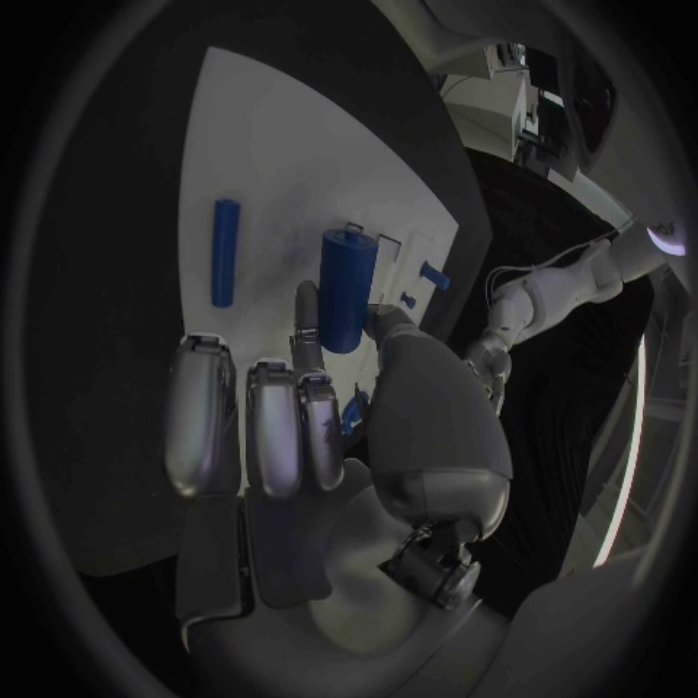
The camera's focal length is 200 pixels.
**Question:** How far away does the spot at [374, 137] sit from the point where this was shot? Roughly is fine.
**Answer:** Looks like 13 centimetres.

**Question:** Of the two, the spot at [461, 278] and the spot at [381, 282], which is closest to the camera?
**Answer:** The spot at [381, 282] is closer to the camera.

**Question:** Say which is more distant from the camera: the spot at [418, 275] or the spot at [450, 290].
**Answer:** The spot at [450, 290], I'd say.

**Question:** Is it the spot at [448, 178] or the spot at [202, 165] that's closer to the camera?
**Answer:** That would be the spot at [202, 165].

